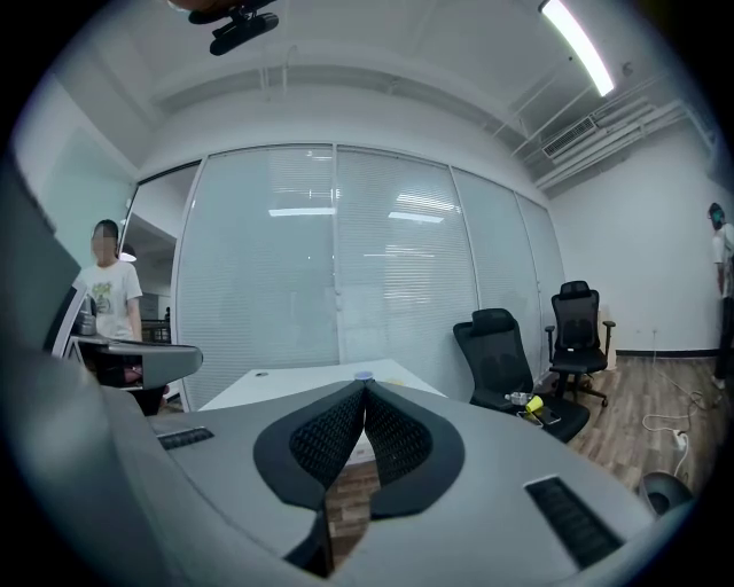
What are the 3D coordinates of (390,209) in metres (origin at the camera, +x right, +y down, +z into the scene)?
(0.164, -0.581, 1.121)

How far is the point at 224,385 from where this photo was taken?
0.76m

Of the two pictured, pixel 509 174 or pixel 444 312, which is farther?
pixel 509 174

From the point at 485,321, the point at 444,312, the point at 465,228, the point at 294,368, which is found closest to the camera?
the point at 294,368

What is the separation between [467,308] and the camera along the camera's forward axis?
1.15 metres

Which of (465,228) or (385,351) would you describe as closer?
(385,351)

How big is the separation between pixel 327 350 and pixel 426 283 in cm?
74.1

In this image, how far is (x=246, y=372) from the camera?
0.81 m

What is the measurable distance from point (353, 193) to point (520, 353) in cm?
151.7

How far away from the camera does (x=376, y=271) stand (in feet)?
3.42

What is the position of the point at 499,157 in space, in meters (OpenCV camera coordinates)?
(1.813, -1.854, 1.643)

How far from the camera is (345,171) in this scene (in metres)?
1.09

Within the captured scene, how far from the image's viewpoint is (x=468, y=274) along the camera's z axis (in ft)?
3.90

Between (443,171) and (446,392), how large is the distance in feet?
5.98

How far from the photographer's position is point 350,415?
0.286ft

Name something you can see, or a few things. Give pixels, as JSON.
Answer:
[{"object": "cup", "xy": [364, 375]}]

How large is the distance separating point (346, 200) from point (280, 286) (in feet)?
2.28

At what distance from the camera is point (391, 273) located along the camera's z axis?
3.476 ft
